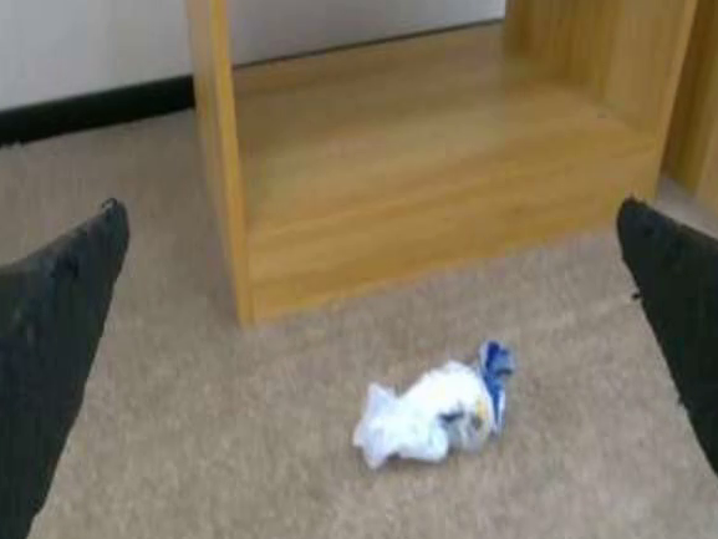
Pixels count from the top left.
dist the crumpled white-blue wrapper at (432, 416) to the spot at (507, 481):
0.082 m
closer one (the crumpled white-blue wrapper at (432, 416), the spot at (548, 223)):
the crumpled white-blue wrapper at (432, 416)
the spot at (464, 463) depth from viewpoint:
0.573 m
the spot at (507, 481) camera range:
0.562 m
